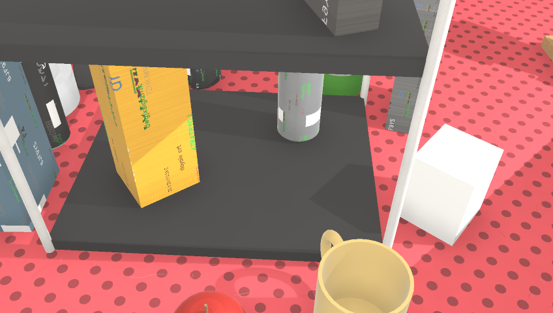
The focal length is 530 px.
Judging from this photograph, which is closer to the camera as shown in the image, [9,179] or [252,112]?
[9,179]

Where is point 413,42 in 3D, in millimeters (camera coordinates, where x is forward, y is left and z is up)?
(391, -102, 85)

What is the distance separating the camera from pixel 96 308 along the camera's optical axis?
0.49 meters

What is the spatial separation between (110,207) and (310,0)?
1.016 feet

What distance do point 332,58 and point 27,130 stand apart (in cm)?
34.6

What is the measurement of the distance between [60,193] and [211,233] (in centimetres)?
19.2

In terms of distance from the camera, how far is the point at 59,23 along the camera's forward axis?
0.41 meters

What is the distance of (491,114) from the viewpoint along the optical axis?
2.378 feet

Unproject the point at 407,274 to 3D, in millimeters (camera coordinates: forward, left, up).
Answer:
(425, -106, -96)

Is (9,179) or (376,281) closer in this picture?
(376,281)

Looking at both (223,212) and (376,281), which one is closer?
(376,281)

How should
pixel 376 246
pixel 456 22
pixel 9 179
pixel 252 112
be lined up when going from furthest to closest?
pixel 456 22 → pixel 252 112 → pixel 9 179 → pixel 376 246

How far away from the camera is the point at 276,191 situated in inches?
23.20

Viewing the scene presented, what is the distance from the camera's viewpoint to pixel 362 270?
471mm

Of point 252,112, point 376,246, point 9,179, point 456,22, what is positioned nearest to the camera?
point 376,246

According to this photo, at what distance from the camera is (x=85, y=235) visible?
538 mm

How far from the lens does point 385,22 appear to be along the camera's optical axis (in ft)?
1.36

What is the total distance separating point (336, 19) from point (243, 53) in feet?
0.24

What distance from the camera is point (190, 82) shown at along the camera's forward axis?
2.447ft

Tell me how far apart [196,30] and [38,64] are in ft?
0.90

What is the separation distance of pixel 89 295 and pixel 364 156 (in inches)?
13.44

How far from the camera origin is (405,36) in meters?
0.40

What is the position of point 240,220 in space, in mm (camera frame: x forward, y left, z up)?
(557, 38, -68)
